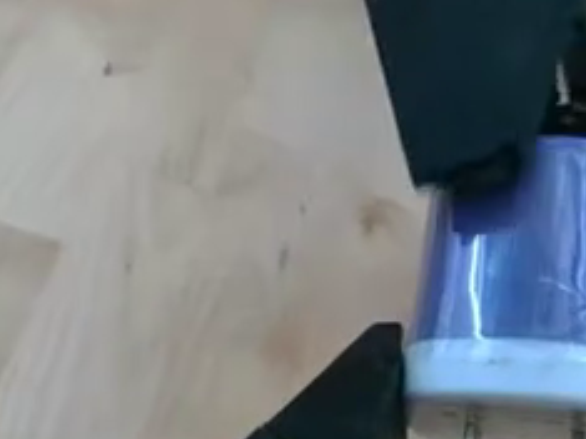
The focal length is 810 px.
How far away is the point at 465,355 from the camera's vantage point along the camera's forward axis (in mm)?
79

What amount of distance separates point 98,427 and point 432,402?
20.5 cm

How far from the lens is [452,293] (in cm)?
8.7

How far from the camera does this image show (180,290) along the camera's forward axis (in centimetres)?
30.9

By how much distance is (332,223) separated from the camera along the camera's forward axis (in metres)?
0.354

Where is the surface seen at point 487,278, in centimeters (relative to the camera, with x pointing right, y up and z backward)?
(2.1, -0.6, -8.6)

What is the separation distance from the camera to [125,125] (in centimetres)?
34.7

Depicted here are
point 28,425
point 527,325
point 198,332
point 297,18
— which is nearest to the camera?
point 527,325

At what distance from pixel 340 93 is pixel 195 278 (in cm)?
13.9

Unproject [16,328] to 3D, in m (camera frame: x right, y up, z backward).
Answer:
(-0.087, -0.035, -0.280)

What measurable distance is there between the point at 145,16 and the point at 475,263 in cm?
33.0

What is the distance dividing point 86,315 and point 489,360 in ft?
0.759

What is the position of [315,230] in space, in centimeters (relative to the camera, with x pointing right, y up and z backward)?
(1.1, -0.5, -34.8)

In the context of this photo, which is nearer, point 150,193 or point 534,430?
point 534,430

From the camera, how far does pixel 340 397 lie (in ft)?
0.272

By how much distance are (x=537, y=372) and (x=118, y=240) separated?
253 mm

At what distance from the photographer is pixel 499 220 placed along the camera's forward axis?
9.0 cm

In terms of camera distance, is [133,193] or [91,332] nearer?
[91,332]

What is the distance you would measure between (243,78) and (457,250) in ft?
1.012

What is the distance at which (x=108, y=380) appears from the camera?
0.919 ft

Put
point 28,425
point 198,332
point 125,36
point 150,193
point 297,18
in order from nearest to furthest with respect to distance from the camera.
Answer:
point 28,425
point 198,332
point 150,193
point 125,36
point 297,18

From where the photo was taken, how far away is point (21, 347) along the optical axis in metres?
0.277
